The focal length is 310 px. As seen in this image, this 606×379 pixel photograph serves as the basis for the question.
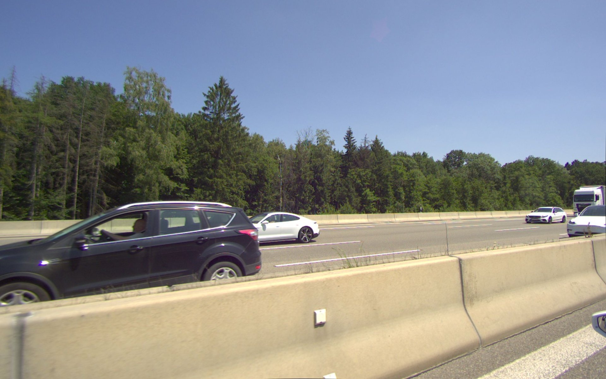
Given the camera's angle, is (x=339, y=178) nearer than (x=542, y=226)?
No

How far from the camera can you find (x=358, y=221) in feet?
90.8

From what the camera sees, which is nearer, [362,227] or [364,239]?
[364,239]

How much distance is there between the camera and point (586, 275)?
4.72m

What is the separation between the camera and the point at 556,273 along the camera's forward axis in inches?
171

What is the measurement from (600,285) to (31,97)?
4999cm

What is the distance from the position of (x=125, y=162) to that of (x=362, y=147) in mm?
50686

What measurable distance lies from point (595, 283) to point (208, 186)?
47.6 metres

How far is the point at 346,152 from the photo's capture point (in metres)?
76.8

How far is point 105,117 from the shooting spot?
46.2 m

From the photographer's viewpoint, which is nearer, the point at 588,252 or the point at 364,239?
the point at 588,252

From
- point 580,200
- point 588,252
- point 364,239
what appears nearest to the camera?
point 588,252

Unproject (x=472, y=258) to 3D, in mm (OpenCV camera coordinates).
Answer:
(1821, 699, 3392)

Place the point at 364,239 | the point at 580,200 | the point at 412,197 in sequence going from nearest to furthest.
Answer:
the point at 364,239
the point at 580,200
the point at 412,197

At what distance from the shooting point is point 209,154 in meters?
49.0

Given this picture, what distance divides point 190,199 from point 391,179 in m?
46.0

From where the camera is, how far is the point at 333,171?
7129 centimetres

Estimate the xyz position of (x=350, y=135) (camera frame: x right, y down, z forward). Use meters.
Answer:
(11.16, -13.32, 77.07)

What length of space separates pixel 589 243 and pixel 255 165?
55.9 meters

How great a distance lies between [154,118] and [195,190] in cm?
1355

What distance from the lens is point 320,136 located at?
6698cm

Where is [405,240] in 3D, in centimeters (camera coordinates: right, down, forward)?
(433, 201, 1349)

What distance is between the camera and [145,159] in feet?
125
